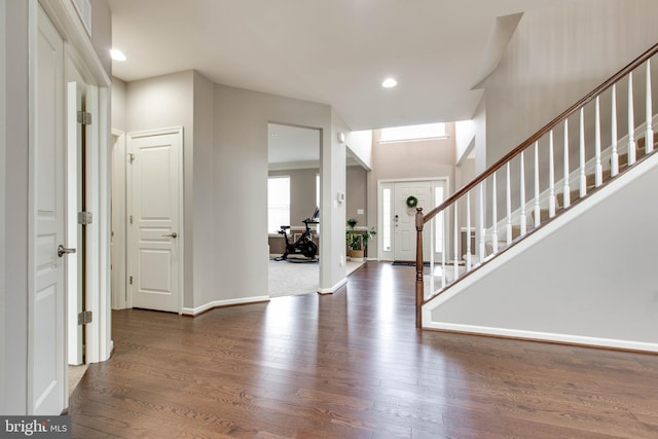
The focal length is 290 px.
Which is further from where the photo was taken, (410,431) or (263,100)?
(263,100)

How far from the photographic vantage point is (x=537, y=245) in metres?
2.41

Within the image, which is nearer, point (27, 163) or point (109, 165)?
point (27, 163)

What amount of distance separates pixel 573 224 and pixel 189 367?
312 centimetres

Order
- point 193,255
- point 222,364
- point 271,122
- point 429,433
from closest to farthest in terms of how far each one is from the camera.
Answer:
1. point 429,433
2. point 222,364
3. point 193,255
4. point 271,122

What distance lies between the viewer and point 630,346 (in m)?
2.24

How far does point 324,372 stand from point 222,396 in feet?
2.11

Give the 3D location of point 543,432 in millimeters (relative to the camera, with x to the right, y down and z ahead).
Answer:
(1024, 1017, 1380)

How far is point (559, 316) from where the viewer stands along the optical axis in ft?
7.82

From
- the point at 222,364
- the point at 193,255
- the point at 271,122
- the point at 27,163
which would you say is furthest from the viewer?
the point at 271,122

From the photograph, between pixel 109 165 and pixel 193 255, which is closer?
pixel 109 165

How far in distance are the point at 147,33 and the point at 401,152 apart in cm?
581

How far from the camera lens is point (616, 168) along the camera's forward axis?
7.53 feet

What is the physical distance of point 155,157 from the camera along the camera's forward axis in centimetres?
316

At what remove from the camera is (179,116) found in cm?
307

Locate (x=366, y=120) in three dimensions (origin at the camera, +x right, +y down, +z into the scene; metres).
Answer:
(0.60, -1.58, 4.62)

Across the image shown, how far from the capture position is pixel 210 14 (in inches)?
88.8

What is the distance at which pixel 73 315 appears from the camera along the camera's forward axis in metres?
2.01

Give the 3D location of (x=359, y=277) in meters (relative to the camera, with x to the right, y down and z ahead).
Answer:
(0.55, 1.05, 5.28)

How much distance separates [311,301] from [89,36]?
3.14 metres

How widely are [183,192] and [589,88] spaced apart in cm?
461

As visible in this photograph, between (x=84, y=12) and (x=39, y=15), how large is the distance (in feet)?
1.83

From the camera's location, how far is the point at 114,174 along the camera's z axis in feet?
10.6
